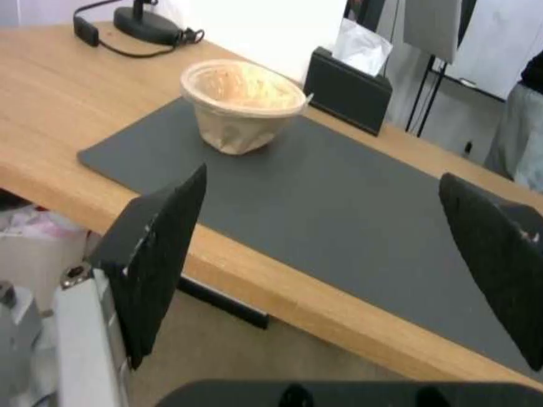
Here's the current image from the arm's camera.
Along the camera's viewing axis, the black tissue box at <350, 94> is 70.7 cm out.
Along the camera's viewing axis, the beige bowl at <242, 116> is 36.7 cm out.
